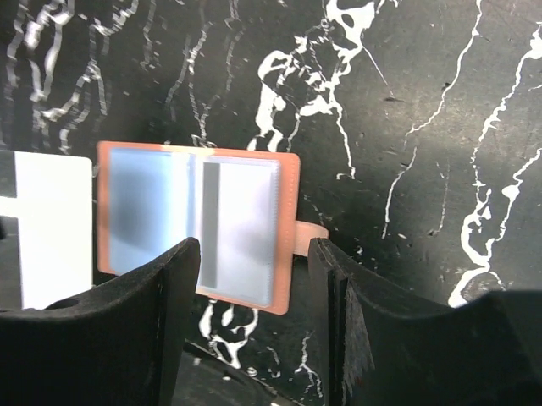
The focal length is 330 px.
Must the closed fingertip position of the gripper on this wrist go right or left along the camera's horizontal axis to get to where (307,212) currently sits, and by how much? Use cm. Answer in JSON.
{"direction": "right", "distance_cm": 3.1}

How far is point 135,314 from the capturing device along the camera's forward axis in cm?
7.3

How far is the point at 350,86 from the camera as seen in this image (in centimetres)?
19.0

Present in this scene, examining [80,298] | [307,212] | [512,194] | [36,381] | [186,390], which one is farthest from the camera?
[186,390]

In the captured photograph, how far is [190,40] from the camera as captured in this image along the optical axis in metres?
0.22

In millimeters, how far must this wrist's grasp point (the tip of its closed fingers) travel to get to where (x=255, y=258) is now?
65

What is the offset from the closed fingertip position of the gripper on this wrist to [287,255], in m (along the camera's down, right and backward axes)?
(0.014, 0.018, -0.058)

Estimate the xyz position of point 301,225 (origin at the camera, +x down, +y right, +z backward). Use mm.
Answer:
(12, 18, -206)

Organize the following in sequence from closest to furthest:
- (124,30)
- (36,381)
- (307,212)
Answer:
(36,381) < (307,212) < (124,30)

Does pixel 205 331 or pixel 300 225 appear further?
pixel 205 331

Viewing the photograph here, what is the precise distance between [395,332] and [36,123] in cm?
33.1

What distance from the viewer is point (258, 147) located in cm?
21.4

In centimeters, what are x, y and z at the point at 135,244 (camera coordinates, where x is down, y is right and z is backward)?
(2.8, -10.1, -24.6)

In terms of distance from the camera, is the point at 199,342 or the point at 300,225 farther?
the point at 199,342

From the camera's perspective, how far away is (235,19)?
209 millimetres

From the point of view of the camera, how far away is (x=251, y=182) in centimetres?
20.9

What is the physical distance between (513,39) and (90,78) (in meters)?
0.28

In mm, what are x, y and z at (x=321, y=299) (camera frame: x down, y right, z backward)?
(33, 17, -117)

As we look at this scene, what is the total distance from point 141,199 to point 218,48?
4.58 inches

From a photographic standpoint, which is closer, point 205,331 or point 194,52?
point 194,52

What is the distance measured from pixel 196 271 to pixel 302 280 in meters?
0.10

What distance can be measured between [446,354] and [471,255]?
157 millimetres

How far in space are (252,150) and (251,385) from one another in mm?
167

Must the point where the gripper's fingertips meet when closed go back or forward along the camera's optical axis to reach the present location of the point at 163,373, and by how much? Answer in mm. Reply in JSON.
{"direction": "back", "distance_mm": 60}

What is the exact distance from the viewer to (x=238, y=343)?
0.777ft

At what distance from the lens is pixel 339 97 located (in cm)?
19.2

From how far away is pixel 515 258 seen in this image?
0.17 meters
